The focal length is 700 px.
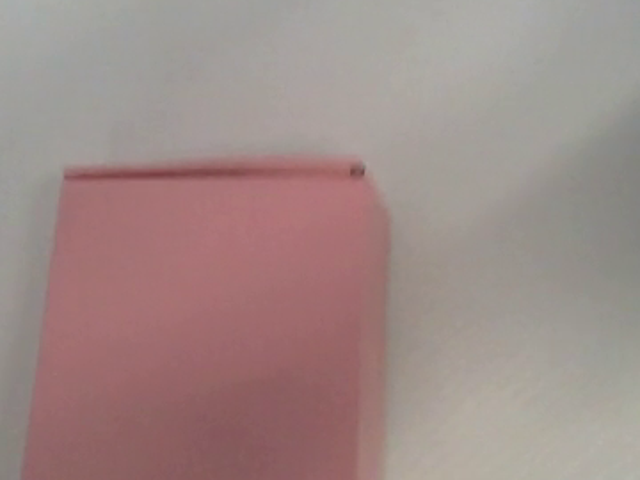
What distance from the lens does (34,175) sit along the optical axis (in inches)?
10.69

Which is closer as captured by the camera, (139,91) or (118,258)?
(118,258)

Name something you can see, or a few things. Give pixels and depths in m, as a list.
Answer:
- paper box (207, 406): 0.193 m

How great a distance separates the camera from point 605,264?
0.811ft

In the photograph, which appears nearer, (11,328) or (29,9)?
(11,328)

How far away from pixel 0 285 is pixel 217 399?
0.384 ft

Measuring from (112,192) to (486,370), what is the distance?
13.7cm

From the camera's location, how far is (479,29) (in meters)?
0.279

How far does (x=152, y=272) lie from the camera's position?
20.7cm

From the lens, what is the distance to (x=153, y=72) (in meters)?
0.282

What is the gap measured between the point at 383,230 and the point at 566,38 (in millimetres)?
107

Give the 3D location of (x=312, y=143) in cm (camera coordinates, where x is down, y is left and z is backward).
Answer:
(-3.6, 0.3, -26.8)

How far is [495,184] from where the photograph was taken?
259 mm

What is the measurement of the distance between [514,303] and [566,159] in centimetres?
5.7

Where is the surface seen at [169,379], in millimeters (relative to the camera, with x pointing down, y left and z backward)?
(40, 43, -196)

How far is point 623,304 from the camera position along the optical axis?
0.242 metres

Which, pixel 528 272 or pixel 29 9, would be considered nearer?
pixel 528 272

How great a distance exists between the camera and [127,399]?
0.642ft
